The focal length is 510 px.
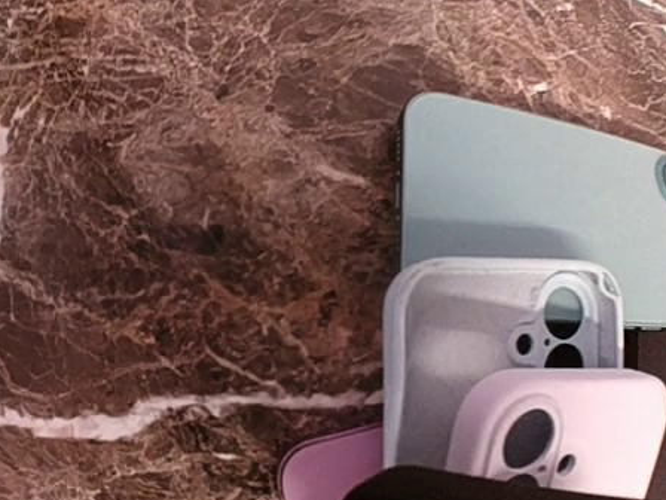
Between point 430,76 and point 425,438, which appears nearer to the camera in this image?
point 425,438

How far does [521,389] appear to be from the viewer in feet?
0.37

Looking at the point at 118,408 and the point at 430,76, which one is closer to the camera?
the point at 118,408

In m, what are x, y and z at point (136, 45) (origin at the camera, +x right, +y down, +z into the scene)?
(-0.064, -0.067, 0.150)

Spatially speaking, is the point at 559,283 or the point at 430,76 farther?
the point at 430,76

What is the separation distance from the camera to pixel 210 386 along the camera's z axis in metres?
0.14

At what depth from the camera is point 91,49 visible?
14.6 centimetres

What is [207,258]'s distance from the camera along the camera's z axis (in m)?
0.14

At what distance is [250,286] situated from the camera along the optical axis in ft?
0.48

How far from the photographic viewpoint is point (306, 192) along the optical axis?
6.12 inches

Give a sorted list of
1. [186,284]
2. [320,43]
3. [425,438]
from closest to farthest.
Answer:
[425,438] < [186,284] < [320,43]

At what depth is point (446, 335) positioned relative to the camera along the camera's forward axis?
0.420ft

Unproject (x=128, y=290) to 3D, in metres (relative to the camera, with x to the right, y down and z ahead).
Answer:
(-0.058, 0.011, 0.138)

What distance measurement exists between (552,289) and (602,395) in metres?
0.03

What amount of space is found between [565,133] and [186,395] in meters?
0.15

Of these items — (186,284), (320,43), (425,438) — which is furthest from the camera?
(320,43)

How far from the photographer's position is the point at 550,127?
162mm

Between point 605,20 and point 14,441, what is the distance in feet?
0.96

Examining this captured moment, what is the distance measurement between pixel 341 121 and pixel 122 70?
0.239ft

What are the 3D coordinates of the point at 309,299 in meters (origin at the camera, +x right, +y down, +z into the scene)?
(-0.007, 0.015, 0.150)

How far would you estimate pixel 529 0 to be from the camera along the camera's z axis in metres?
0.20

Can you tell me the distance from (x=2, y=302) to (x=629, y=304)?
19.9 cm
